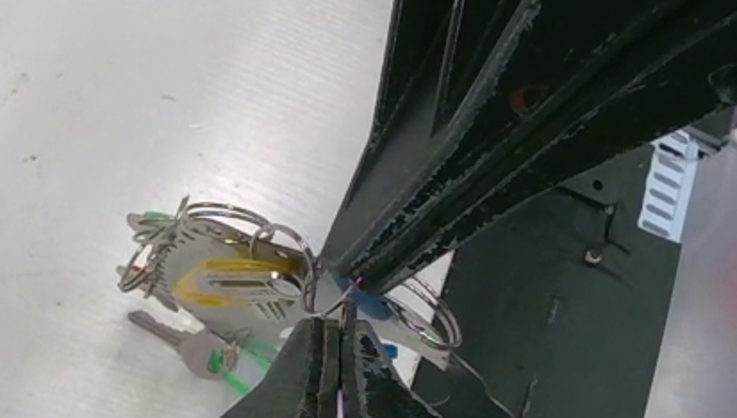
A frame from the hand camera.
[request] Point <334, 22> is less than 190 mm from camera, true?
Options: Yes | No
[reply] No
[request] distance camera point <207, 402>
Options: 694 mm | 2556 mm | 362 mm | 1332 mm
[reply] 362 mm
[request] quick q: point <163, 143> under 860 mm from the cam?
Options: No | Yes
[reply] Yes
[request] From where this photo was taken, how far away is point <709, 199>?
Options: 476 mm | 304 mm
[reply] 476 mm
[request] Which sits in front relative to the camera, point <163, 188> or point <384, 158>?
Options: point <384, 158> | point <163, 188>
[reply] point <384, 158>
[request] Measure point <225, 36> to point <163, 143>, straight line.
Options: 70 mm | 139 mm | 554 mm | 278 mm
[reply] 70 mm
[request] Where along the depth axis is point <225, 36>, counting from the camera?
Options: 417 mm | 222 mm | 1467 mm | 782 mm
[reply] 417 mm
[request] Please determine how far apart point <334, 22> and point <207, 402> are.
Options: 89 mm | 217 mm | 139 mm
[reply] 217 mm
